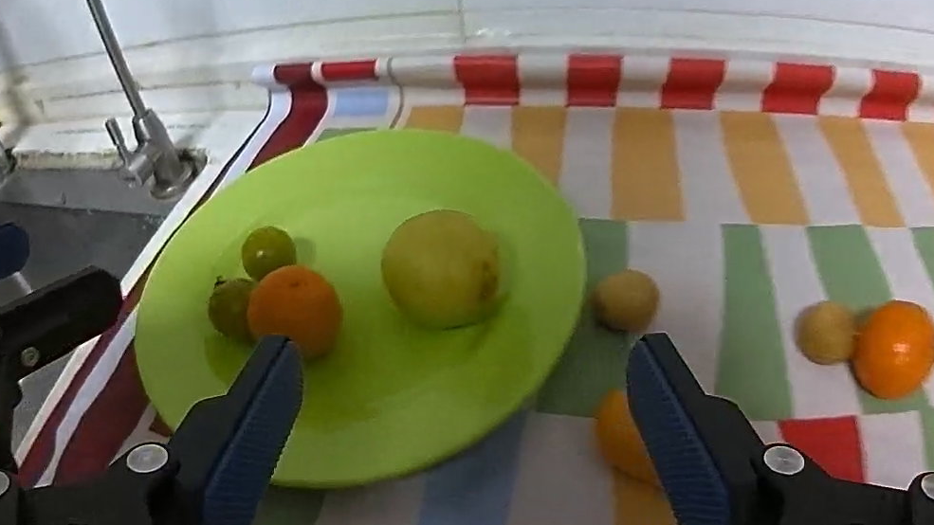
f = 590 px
If a person has spotted the big yellow-green fruit seen at (x=441, y=268), is looking leftward in the picture the right advice for finding the orange seen at (x=615, y=430)? -> no
Moving a pointer leftward across the image, is the big yellow-green fruit seen at (x=441, y=268) reached after the orange seen at (x=615, y=430)? -> yes
